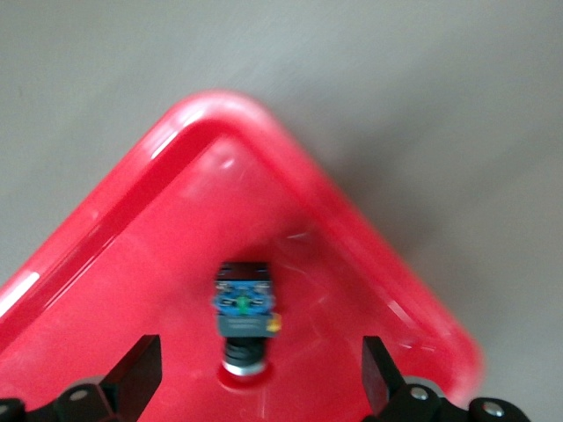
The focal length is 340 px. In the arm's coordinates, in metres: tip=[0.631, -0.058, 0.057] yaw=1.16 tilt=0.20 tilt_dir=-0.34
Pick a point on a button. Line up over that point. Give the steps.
Button: pixel (244, 315)
Going straight down, the gripper lands at: (265, 302)
Error right in the image ≈ -0.013 m
Error up in the image ≈ -0.007 m
Image right, in the arm's axes = (cos(yaw), sin(yaw)) = (cos(1.16), sin(1.16)) = (0.399, 0.917)
Image up, in the arm's axes = (-sin(yaw), cos(yaw)) = (-0.917, 0.399)
Move = error right * image right + error up * image up = -0.013 * (0.399, 0.917) + (-0.007) * (-0.917, 0.399) = (0.001, -0.015) m
Goal = tip + move = (0.631, -0.058) + (0.001, -0.015) = (0.632, -0.073) m
Distance to move = sqrt(0.001^2 + (-0.015)^2) = 0.015 m
Already lined up (within 0.02 m)? 0.015 < 0.02, so yes
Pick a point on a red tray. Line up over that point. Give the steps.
Red tray: pixel (133, 291)
Going straight down, the gripper lands at: (265, 302)
Error right in the image ≈ -0.090 m
Error up in the image ≈ -0.006 m, after correcting for the viewing angle (in raw pixels, the point is above the landing spot)
Image right, in the arm's axes = (cos(yaw), sin(yaw)) = (cos(1.16), sin(1.16)) = (0.399, 0.917)
Image up, in the arm's axes = (-sin(yaw), cos(yaw)) = (-0.917, 0.399)
Move = error right * image right + error up * image up = -0.090 * (0.399, 0.917) + (-0.006) * (-0.917, 0.399) = (-0.030, -0.085) m
Goal = tip + move = (0.631, -0.058) + (-0.030, -0.085) = (0.601, -0.143) m
Distance to move = sqrt((-0.030)^2 + (-0.085)^2) = 0.090 m
Already lined up (within 0.02 m)? 0.090 >= 0.02, so no
